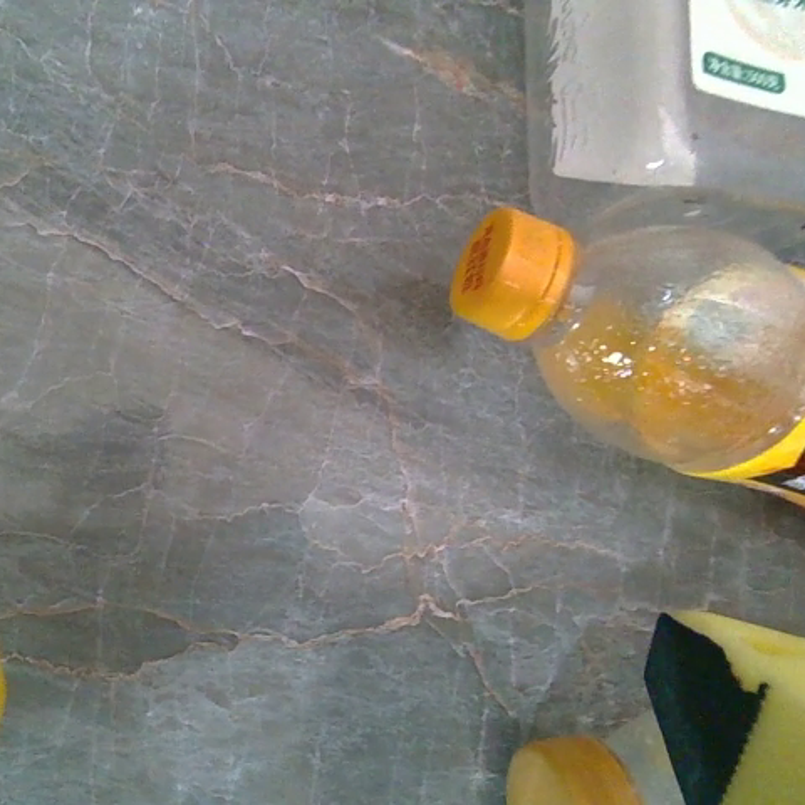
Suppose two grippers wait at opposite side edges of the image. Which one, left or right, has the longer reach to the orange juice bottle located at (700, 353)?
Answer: left
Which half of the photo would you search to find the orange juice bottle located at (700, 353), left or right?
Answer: right
